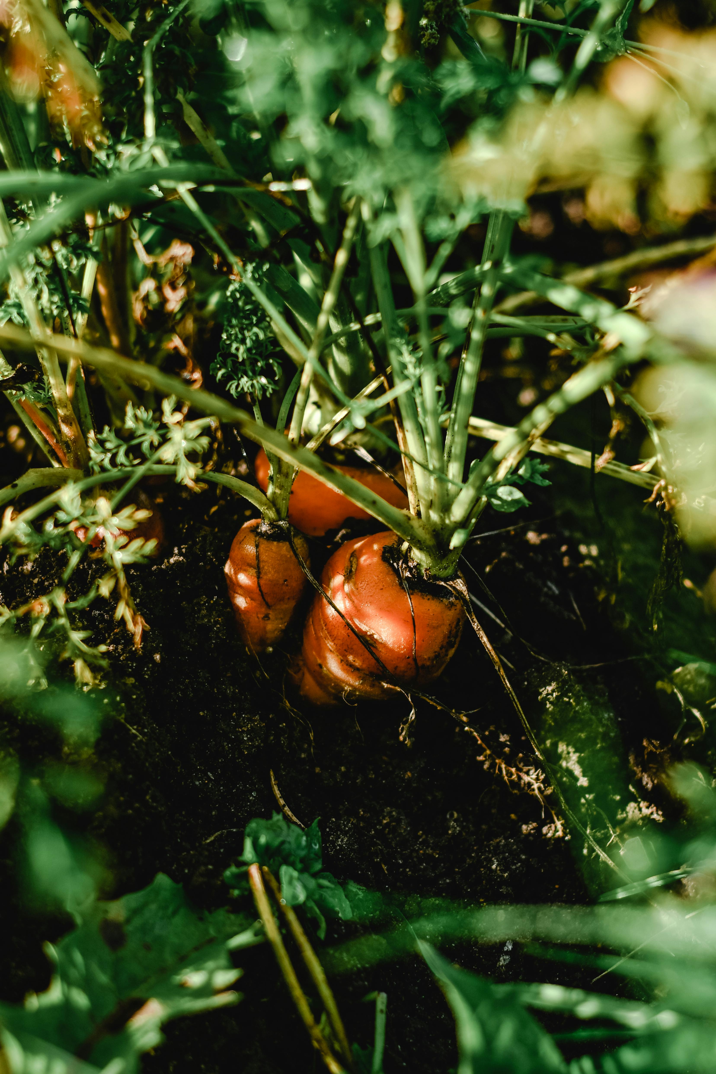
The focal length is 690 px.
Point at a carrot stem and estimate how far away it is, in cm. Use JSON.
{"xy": [323, 320], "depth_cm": 17.2}
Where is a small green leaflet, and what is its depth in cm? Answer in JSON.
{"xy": [293, 868], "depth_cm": 19.2}
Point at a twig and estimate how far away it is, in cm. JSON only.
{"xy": [523, 719], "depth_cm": 23.6}
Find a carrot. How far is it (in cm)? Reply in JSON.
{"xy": [381, 621], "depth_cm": 22.4}
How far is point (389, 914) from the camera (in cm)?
21.4
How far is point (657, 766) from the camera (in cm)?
25.6
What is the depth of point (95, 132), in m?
0.18
